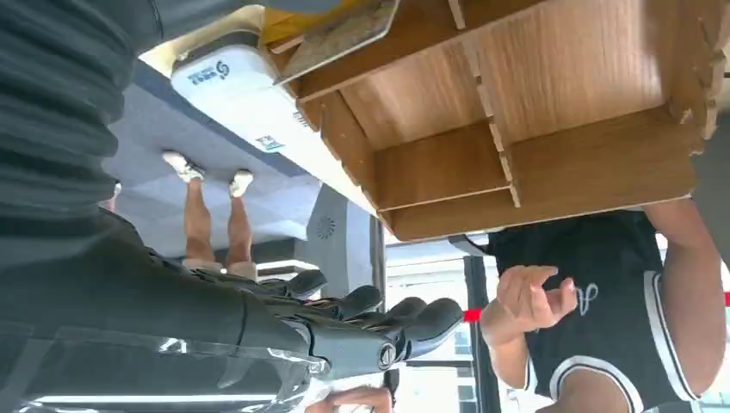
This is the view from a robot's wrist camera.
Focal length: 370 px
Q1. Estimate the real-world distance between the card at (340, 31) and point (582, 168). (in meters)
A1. 0.173 m

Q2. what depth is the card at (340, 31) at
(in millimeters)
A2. 164 mm

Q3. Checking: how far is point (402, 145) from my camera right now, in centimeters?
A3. 28.1 cm

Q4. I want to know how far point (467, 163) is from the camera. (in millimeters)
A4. 249 mm

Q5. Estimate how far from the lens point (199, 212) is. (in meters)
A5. 1.765 m

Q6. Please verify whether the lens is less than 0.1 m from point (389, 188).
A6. No

